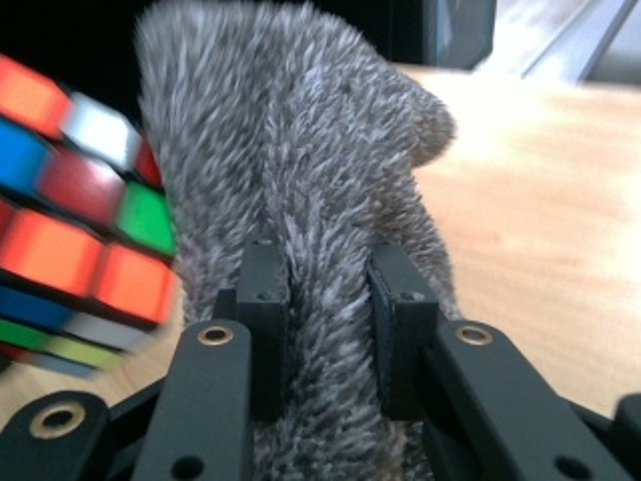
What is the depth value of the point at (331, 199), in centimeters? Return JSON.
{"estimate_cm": 9.5}
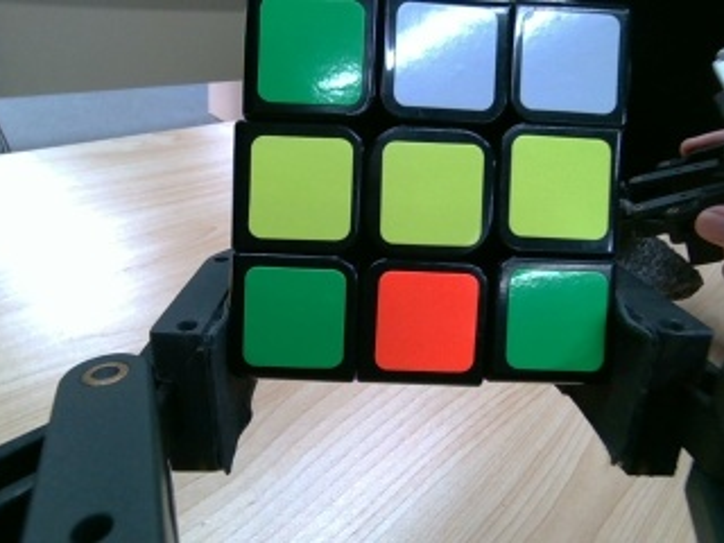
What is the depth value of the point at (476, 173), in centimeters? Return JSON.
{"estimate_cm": 7.8}
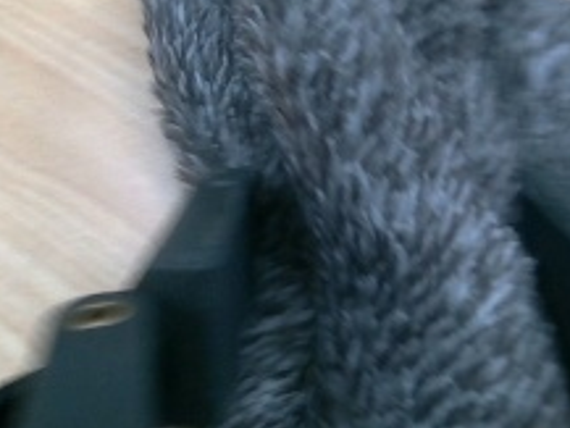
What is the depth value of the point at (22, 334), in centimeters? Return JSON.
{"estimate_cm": 11.1}
